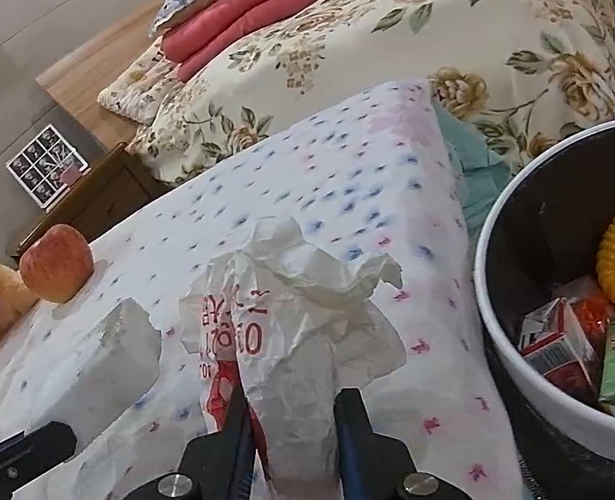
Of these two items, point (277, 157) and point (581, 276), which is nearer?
point (581, 276)

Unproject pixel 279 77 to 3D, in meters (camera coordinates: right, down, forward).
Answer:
(-0.065, -0.417, 1.028)

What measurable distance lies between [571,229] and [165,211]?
0.41 m

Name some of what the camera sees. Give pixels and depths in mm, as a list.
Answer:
- bin [572, 426]: 136 mm

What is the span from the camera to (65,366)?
18.7 centimetres

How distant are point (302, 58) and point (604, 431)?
98.8 cm

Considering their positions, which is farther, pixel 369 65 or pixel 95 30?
pixel 95 30

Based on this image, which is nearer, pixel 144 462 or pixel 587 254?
pixel 144 462

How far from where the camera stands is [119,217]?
4.780 ft

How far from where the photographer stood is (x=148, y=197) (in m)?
1.54

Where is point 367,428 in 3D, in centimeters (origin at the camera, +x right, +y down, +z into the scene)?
(1.4, 4.1, 9.7)

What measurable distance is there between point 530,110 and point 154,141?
1185mm

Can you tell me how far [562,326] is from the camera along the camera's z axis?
203 mm

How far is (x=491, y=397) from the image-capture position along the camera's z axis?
0.16 meters

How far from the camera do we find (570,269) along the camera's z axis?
0.26 metres

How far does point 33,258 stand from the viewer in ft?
1.44

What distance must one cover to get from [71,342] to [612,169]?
0.46 m

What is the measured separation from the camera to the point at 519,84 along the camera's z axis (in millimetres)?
677
